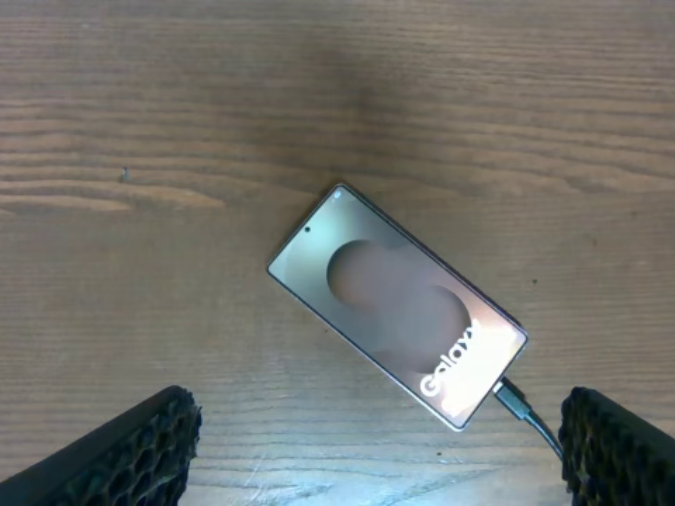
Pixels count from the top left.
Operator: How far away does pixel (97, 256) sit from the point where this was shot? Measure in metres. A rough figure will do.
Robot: approximately 0.31 metres
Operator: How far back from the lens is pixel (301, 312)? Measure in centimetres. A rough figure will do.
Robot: approximately 30 centimetres
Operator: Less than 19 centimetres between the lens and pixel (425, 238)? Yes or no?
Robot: no
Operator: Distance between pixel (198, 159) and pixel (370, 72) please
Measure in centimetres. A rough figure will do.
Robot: approximately 14 centimetres
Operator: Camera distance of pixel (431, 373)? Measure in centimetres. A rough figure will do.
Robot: approximately 28 centimetres
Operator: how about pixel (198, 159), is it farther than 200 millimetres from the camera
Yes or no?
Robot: yes
